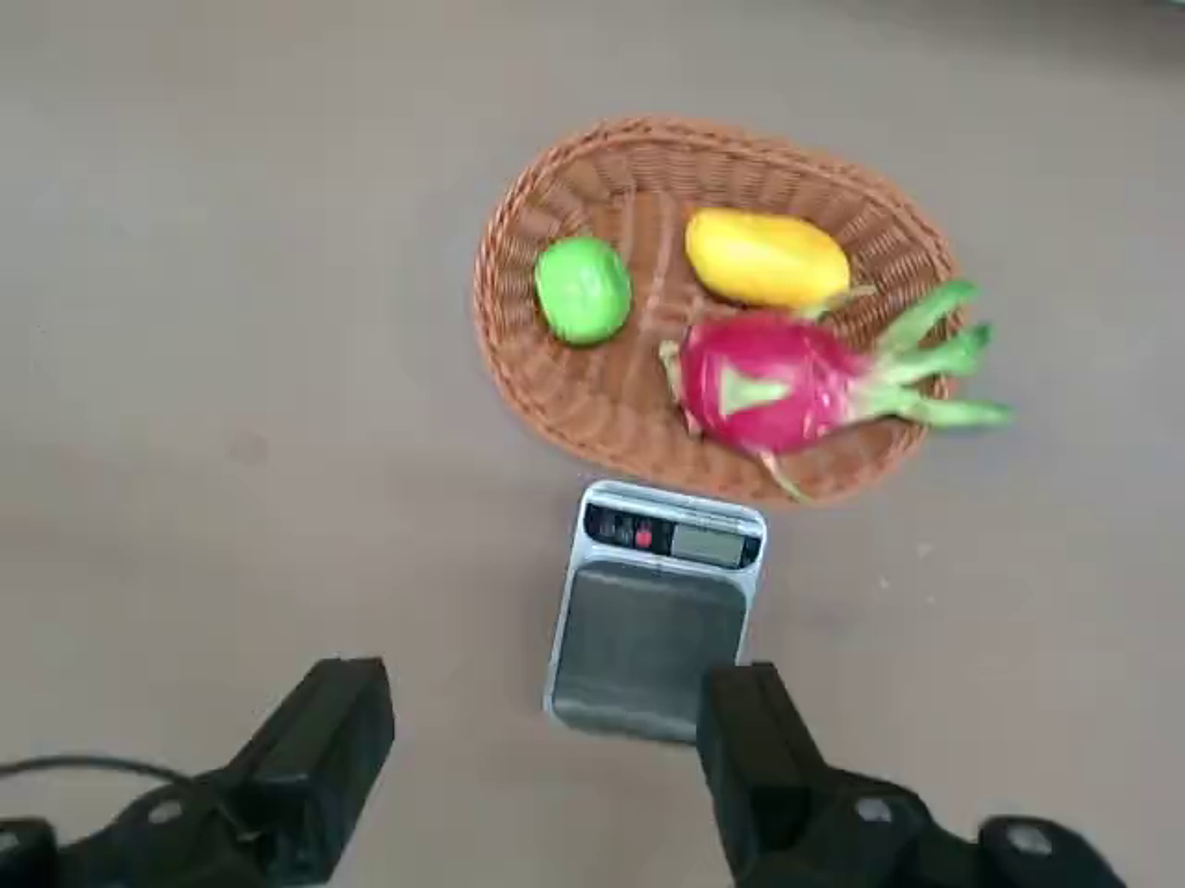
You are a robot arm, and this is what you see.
<question>What 3D move in camera directions (left/right, up/down, forward/back) takes the green apple @ 582,278 to the position of the white electronic scale @ 663,565?</question>
<answer>6.3 cm to the right, 20.8 cm down, 7.9 cm forward</answer>
<question>Which side is the green apple on compared to the pink dragon fruit @ 763,380 in the image, right or left?</question>
<answer>Left</answer>
<question>Is the green apple under 4.9 cm wide? Write 1 for yes and 0 for no.</question>
<answer>0</answer>
<question>On the screen, which way vertically is the white electronic scale @ 663,565 from the pink dragon fruit @ 763,380? Up or down?</question>
<answer>Down</answer>
